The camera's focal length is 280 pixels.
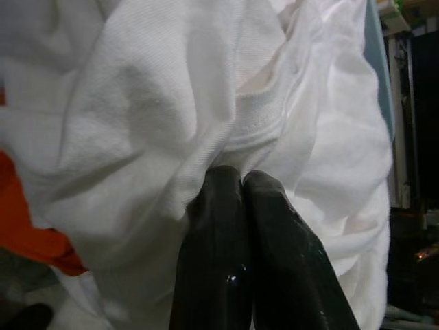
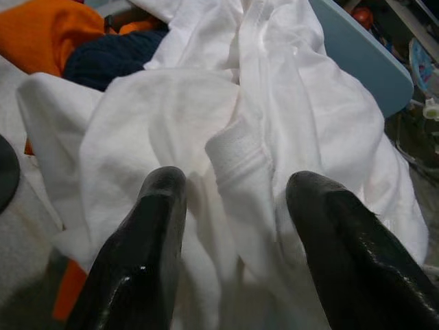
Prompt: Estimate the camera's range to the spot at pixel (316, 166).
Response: Roughly 13.1 cm.

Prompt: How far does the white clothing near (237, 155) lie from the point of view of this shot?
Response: I'd say 10.8 cm.

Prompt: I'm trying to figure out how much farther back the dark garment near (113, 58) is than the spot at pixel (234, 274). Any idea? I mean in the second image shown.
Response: 8.0 cm more distance.

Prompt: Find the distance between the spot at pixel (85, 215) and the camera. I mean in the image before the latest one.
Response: About 9.3 cm.

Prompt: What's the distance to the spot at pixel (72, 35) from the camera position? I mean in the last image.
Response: Around 19.4 cm.

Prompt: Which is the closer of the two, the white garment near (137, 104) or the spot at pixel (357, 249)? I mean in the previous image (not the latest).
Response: The white garment near (137, 104), by the look of it.

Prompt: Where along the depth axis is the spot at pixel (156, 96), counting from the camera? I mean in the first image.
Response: Somewhere near 8.2 cm.

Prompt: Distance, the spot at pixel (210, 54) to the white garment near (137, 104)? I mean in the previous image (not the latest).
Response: roughly 2.7 cm

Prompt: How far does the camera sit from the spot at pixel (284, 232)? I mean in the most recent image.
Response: It's 9.7 cm away.

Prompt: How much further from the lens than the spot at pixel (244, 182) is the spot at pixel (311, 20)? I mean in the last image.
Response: The gap is 18.9 cm.

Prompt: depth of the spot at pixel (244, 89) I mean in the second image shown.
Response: 16.4 cm from the camera.

